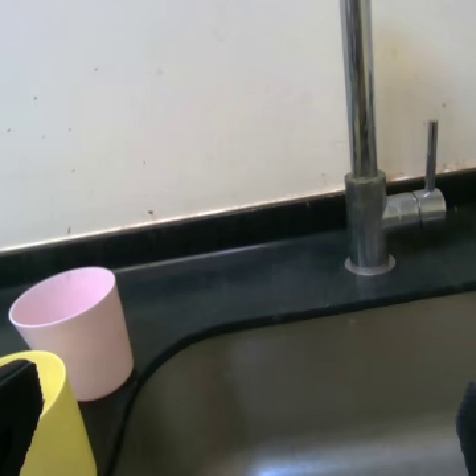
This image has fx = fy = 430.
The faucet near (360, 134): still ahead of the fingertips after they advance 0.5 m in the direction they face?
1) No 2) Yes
1)

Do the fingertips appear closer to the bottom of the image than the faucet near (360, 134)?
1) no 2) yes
2)

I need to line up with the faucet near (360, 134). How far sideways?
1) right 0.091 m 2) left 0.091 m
1)

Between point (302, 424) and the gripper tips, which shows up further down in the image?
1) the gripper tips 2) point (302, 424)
2)

